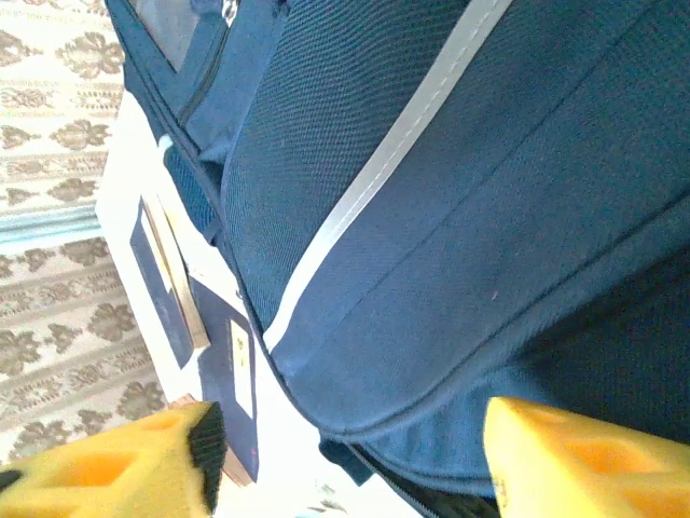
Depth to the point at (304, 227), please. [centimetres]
17.6 centimetres
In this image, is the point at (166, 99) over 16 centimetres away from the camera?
yes
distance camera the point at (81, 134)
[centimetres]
54.8 centimetres
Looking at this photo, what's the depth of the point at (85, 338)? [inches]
26.4 inches
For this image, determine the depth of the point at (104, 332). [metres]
0.687 metres
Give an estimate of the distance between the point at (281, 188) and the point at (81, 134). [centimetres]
50.6 centimetres
